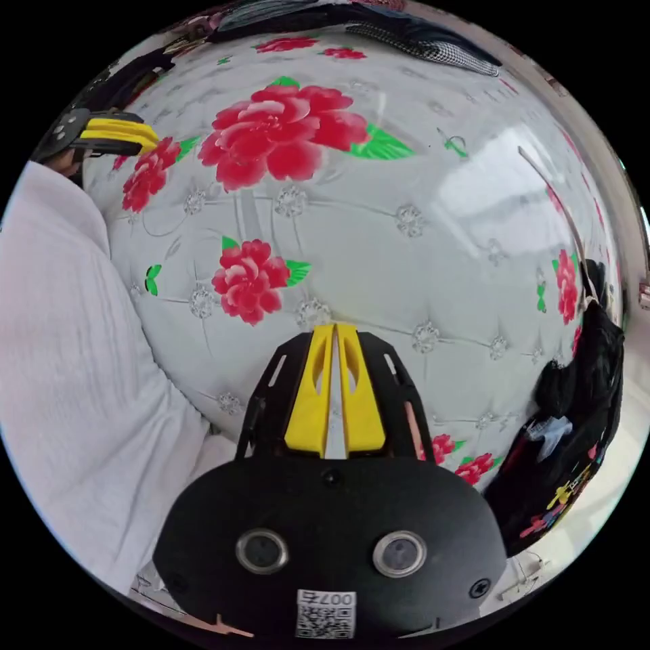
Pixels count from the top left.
<question>How far is the spot at (447, 449) from me, looking through this camera?</question>
<answer>Roughly 15.0 centimeters from the viewpoint.</answer>
<question>Give me the range from the camera to the spot at (441, 453).</question>
<answer>Looks like 15.1 centimeters.</answer>
<question>Looking at this photo, what's the depth of the spot at (443, 445)?</question>
<answer>Roughly 14.9 centimeters.</answer>
